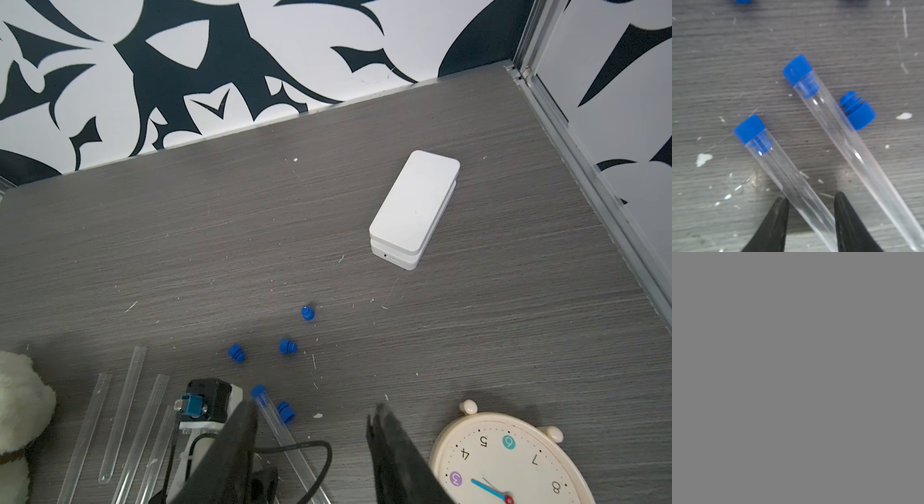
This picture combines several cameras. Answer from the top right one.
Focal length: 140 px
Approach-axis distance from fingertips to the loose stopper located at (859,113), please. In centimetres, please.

1.4 centimetres forward.

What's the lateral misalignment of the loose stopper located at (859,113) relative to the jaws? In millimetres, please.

30 millimetres to the right to line up with the loose stopper located at (859,113).

